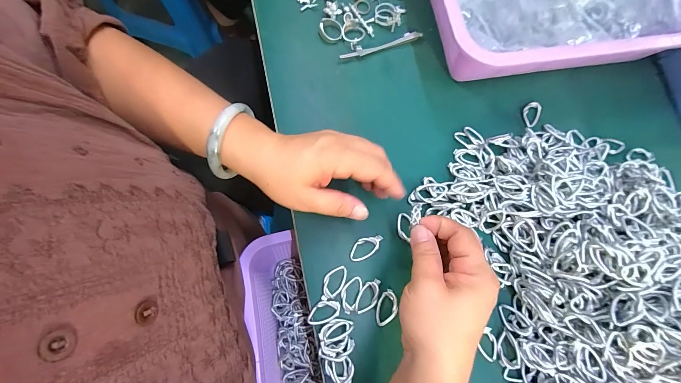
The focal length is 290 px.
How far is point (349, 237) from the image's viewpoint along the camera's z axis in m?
0.290

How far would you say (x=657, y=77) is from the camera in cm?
34.9

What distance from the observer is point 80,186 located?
151 mm

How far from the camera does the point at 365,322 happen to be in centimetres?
27.7

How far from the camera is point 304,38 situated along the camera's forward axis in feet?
1.096

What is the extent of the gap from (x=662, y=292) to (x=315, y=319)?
0.981ft

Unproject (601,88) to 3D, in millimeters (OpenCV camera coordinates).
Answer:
(310, -122, 349)

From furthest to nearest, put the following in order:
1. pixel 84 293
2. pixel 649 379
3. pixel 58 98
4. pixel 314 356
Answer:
pixel 314 356 → pixel 649 379 → pixel 58 98 → pixel 84 293

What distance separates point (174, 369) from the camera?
16.3cm

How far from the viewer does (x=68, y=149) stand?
15.5 centimetres

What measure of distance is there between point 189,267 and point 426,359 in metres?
0.166

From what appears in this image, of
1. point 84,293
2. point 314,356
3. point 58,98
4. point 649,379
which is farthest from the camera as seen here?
point 314,356

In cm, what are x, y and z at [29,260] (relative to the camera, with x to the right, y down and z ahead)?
(-13.6, 3.0, 12.9)

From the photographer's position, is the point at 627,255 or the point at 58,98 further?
the point at 627,255

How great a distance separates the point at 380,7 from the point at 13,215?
367 mm

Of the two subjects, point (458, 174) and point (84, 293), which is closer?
point (84, 293)

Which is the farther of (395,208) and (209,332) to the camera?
(395,208)

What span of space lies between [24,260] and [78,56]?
0.519 feet

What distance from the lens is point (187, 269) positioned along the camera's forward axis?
18.8 cm

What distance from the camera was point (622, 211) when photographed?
27.5cm

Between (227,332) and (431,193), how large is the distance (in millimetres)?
220

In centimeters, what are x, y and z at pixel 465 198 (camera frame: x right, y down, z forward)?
(12.5, 0.7, 29.3)

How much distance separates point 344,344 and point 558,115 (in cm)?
35.2
